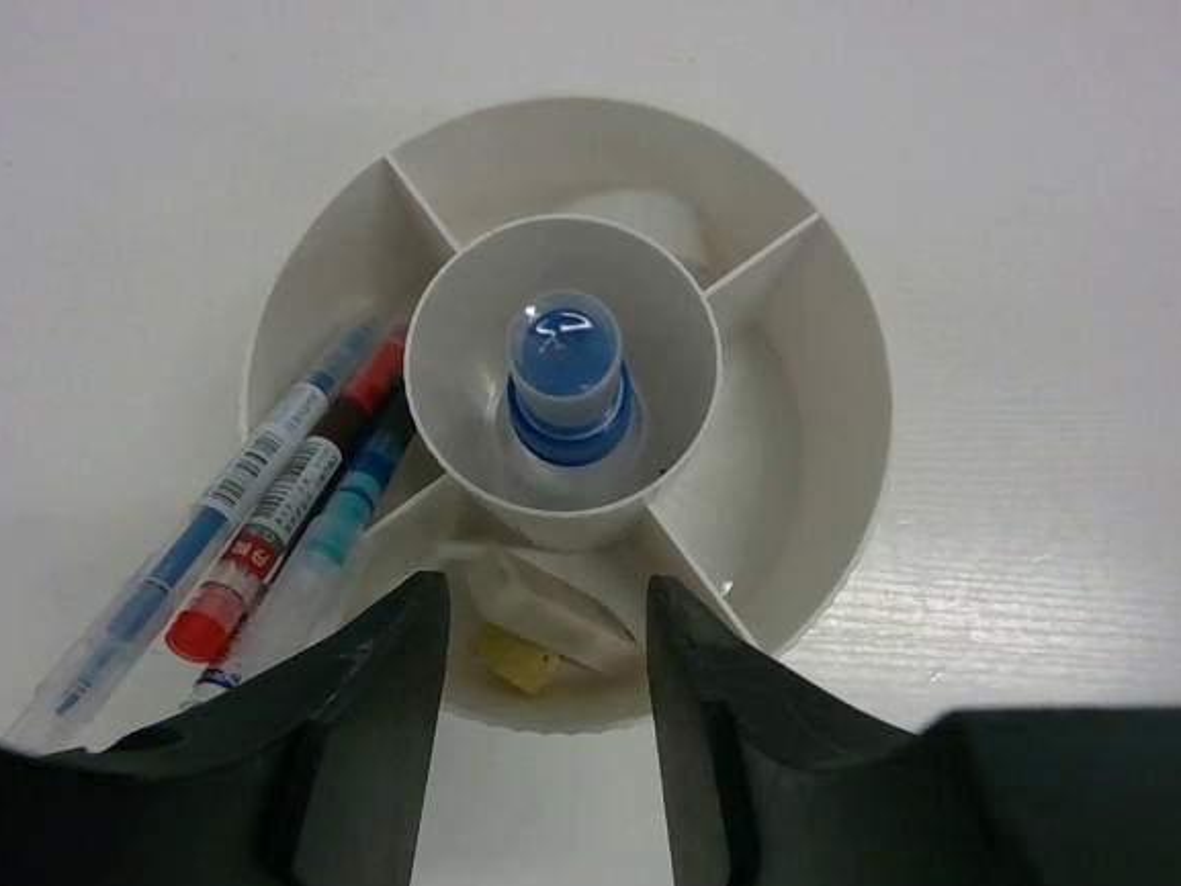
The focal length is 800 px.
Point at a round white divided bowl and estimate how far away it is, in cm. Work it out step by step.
Position in the image: (457, 363)
Edges: (446, 264), (679, 471)
Size in pixels = √((679 − 446)² + (471 − 264)²) = 312 px
Real size ≈ 6.0 cm
Depth = focal length × real size ÷ size in pixels = 800 × 6.0 ÷ 312 = 15.4 cm
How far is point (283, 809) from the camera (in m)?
0.070
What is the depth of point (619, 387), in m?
0.127
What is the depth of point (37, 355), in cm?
28.0
